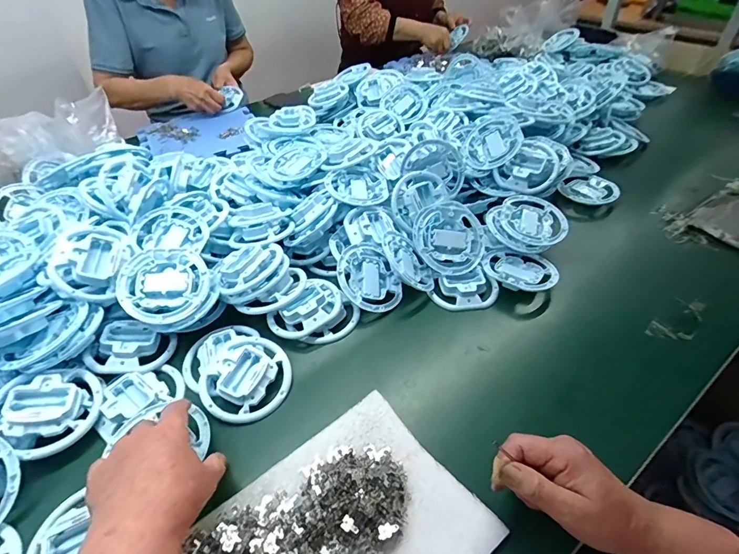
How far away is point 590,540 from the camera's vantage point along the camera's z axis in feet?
1.036

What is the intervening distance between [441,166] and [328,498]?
51.9cm

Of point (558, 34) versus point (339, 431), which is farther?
point (558, 34)

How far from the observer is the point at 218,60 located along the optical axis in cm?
127.7

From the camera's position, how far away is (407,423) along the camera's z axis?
44.1cm

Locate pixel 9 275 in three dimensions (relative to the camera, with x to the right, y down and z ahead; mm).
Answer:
(-493, -2, 546)

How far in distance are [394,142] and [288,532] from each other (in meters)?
0.600

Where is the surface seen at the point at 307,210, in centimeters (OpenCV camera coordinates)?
(-9.9, -10.6, 63.8)

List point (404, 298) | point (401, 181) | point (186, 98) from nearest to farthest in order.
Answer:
point (404, 298) < point (401, 181) < point (186, 98)

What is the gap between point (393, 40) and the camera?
1.393 meters

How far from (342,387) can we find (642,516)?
0.311 metres

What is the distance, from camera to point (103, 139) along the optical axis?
904 mm

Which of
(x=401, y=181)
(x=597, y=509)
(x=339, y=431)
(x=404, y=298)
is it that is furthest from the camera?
(x=401, y=181)

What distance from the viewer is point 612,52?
3.577ft

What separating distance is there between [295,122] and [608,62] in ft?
2.854

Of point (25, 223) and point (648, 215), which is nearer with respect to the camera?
point (25, 223)

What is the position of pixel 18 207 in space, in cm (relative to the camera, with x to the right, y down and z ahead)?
(-59.0, -11.7, 66.9)

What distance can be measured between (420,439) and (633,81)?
108.2cm

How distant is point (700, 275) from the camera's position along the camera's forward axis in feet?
1.965

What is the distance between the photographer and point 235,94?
116.4 cm

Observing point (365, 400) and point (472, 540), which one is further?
point (365, 400)

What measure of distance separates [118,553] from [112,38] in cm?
131.8

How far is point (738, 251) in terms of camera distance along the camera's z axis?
23.98 inches
